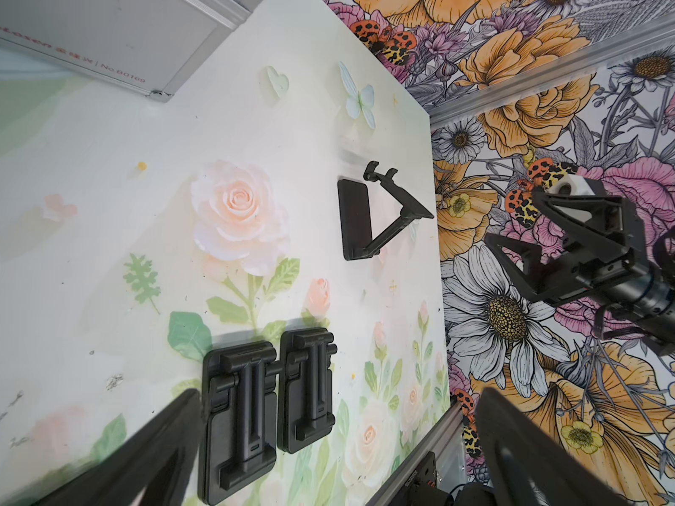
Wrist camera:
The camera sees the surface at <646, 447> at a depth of 21.2 inches.
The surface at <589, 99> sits 23.2 inches from the camera.
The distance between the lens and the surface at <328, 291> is 15.5 inches.
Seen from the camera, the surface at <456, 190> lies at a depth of 30.1 inches.
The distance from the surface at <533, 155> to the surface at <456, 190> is 7.3 inches.
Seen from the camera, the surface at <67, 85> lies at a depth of 7.8 inches.
